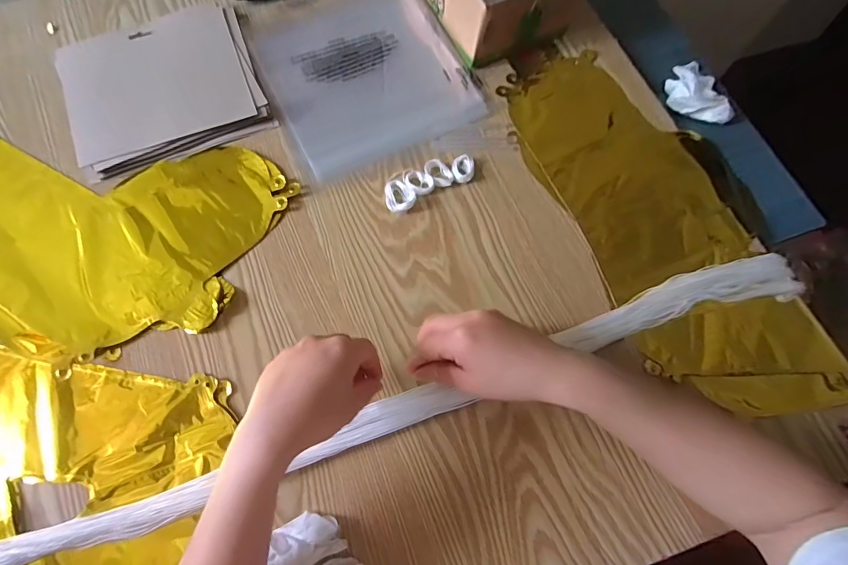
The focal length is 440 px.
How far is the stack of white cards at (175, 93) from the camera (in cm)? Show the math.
Edges: (68, 121), (251, 60)
Actual size ≈ 21.2 cm
Apparent size = √((251 - 68)² + (121 - 60)²) = 193 px
Distance from the camera = focal length × actual size / apparent size = 440 × 21.2 / 193 = 48.3 cm
